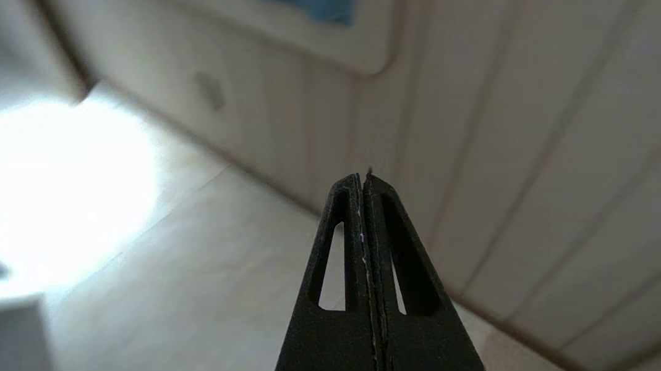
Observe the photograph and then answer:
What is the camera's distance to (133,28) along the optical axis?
1162 millimetres

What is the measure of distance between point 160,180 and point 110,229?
0.219 m

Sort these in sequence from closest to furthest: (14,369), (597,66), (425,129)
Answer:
(597,66) → (425,129) → (14,369)

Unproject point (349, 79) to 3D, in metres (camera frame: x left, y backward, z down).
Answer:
(-0.034, -0.733, -0.192)

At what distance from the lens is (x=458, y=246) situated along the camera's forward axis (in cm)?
82.6

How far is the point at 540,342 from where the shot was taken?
0.856 meters

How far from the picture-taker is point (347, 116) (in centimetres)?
80.1

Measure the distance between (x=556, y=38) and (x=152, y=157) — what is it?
50.75 inches

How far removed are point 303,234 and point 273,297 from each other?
0.659ft

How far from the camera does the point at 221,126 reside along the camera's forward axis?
1.203 metres

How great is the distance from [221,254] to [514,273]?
2.595 feet

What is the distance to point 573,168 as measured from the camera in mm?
566

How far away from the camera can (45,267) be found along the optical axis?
1159 mm

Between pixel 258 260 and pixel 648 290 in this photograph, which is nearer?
pixel 648 290

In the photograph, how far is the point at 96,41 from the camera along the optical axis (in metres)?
1.408

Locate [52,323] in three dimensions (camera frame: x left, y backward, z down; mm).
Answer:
(761, -1063, 378)

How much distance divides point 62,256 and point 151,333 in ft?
1.312

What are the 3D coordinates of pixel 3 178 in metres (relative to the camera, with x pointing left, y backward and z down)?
(1.142, -1.372, -0.026)

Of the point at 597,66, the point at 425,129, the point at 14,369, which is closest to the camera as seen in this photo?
the point at 597,66

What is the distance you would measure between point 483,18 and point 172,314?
3.315 feet

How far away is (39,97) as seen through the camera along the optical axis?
1643 millimetres

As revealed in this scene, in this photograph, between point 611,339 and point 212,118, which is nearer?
point 611,339

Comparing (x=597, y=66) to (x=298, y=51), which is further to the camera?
(x=298, y=51)
